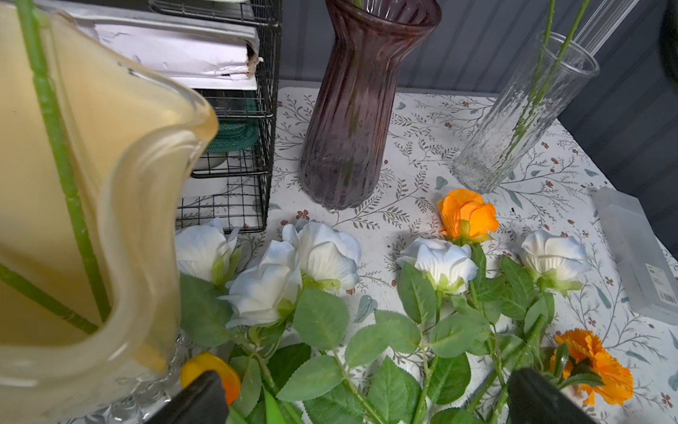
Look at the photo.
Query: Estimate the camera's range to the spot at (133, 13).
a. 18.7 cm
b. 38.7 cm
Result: a.
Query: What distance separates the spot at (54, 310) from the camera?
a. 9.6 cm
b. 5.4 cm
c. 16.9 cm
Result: c.
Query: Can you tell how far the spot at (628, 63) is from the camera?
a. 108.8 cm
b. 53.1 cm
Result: b.
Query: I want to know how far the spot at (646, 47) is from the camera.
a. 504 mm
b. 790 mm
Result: a.
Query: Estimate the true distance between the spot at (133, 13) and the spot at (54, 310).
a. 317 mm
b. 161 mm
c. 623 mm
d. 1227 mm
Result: b.
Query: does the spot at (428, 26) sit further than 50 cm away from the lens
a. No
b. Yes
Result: a.
